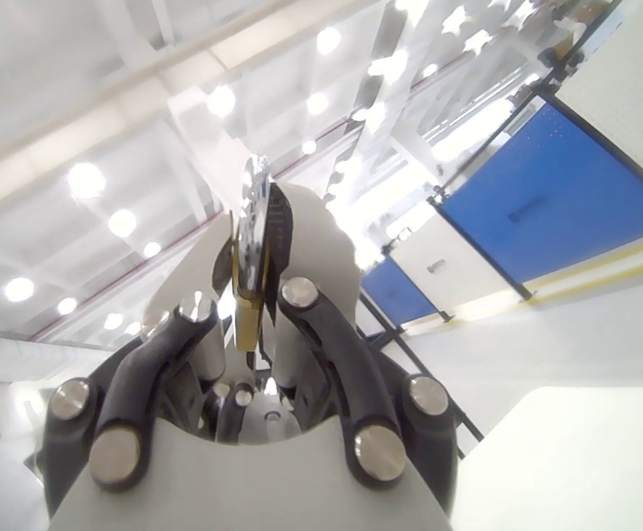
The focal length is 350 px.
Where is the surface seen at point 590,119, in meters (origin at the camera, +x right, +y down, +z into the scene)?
(1.475, -0.798, 2.020)

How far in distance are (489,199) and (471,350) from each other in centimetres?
126.3

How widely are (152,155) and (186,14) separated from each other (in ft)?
4.737

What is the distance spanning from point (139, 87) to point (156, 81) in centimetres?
14.8

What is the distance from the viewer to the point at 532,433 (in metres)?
0.585

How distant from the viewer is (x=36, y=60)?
82.35 inches

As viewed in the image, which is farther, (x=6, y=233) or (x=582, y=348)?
(x=6, y=233)

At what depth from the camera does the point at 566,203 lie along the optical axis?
2.513m

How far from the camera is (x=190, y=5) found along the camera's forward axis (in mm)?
2571

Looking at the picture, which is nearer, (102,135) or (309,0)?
(102,135)

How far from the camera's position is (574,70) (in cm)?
195.7

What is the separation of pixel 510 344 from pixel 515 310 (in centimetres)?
55.1

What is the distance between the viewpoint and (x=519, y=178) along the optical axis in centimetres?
265.7

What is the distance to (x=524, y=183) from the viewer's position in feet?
8.708

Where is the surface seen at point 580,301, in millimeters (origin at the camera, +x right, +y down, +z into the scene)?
(1683, 231, 2575)

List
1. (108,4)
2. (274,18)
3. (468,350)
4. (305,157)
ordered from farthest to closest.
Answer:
(305,157)
(468,350)
(274,18)
(108,4)

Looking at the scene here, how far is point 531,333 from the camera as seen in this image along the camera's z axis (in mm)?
2733

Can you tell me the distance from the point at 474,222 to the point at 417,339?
2061 mm

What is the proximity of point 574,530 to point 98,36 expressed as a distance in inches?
134.23

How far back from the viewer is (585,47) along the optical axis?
6.023 feet

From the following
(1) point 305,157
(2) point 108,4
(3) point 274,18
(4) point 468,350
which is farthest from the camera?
(1) point 305,157

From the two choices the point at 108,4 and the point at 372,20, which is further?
the point at 372,20

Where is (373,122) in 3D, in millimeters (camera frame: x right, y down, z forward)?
(766, -2110, 5171)
